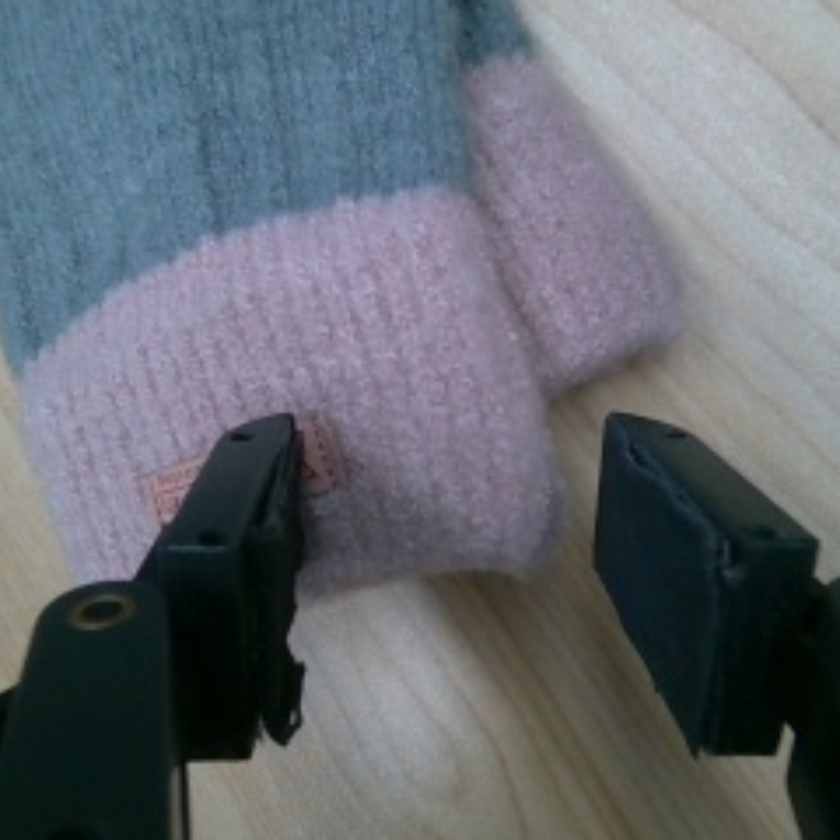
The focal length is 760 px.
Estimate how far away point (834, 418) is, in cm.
11.5
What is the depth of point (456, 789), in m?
0.123
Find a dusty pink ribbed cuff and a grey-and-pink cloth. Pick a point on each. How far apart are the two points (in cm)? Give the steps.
Dusty pink ribbed cuff: pixel (330, 313), depth: about 10.9 cm
Grey-and-pink cloth: pixel (306, 215), depth: about 11.6 cm
Gap in the image plane: about 1.7 cm
Depth gap = 11.6 - 10.9 = 0.7 cm
Total distance = sqrt(gap in the image plane^2 + depth gap^2) = sqrt(1.7^2 + 0.7^2) = 1.8 cm
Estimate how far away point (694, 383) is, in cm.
12.0
